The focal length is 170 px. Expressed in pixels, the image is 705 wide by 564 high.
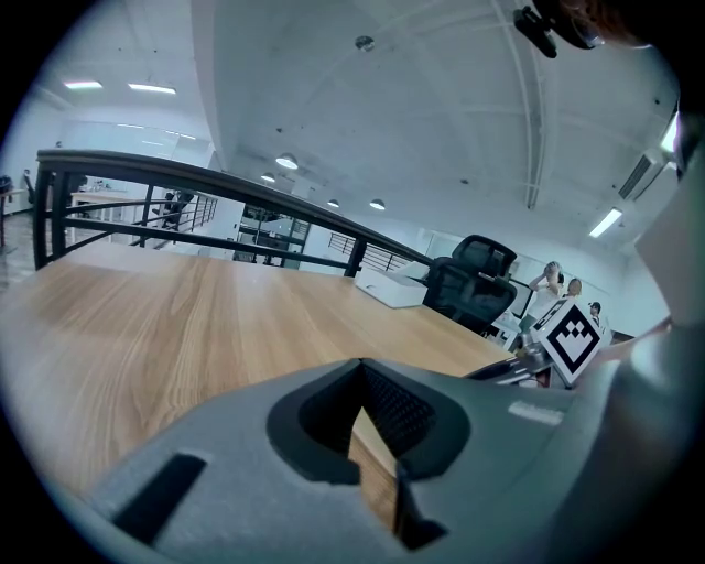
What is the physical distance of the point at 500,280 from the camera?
68.6 cm

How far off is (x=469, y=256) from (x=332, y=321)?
770 millimetres

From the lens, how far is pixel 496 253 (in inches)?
25.48

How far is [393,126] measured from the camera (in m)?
2.680

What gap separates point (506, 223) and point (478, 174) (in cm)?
143.3

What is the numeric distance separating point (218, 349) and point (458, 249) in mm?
965

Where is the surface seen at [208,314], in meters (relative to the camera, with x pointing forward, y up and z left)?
(0.205, -0.057, 0.234)

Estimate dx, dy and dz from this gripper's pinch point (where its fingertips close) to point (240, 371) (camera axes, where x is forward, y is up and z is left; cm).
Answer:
(3.9, -5.2, 14.0)

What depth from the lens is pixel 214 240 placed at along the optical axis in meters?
0.486

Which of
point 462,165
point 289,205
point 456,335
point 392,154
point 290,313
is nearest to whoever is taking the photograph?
point 290,313

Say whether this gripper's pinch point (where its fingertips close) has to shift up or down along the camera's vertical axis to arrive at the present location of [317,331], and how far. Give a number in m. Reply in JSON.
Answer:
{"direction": "down", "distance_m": 0.042}

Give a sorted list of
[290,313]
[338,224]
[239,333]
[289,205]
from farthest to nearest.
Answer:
[338,224], [289,205], [290,313], [239,333]

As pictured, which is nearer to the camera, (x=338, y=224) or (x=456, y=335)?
(x=456, y=335)

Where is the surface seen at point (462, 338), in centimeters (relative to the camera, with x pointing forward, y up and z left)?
(47.3, -19.8, -33.7)

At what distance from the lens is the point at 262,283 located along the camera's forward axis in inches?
15.27

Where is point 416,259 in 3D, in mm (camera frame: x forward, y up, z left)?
(1373, 161, -499)

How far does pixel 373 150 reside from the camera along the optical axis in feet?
12.195

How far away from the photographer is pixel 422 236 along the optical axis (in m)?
5.478

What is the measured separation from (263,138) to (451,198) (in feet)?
18.760

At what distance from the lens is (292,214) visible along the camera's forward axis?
630 mm

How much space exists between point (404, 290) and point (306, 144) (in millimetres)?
5381

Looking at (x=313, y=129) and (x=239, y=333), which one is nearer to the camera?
(x=239, y=333)

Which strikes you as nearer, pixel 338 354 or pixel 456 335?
pixel 338 354

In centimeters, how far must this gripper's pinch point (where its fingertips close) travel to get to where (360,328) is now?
24.9

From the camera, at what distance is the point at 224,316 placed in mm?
218

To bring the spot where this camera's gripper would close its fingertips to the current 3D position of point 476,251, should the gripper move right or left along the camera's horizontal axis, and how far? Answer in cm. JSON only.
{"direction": "right", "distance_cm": 57.9}

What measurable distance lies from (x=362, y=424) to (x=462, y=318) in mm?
898
